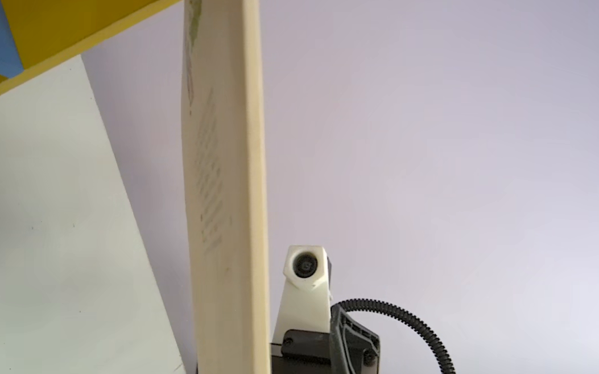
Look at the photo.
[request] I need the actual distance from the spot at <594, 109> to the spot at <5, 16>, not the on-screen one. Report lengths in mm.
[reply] 708 millimetres
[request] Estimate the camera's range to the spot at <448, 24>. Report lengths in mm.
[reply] 627 millimetres
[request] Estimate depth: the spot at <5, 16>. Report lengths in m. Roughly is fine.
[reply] 0.26 metres
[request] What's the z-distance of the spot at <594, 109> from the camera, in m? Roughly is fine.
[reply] 0.62 metres
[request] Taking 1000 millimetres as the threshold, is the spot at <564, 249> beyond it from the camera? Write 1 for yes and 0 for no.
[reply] 0
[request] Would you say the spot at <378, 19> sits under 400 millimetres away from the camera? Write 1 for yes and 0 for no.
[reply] 0
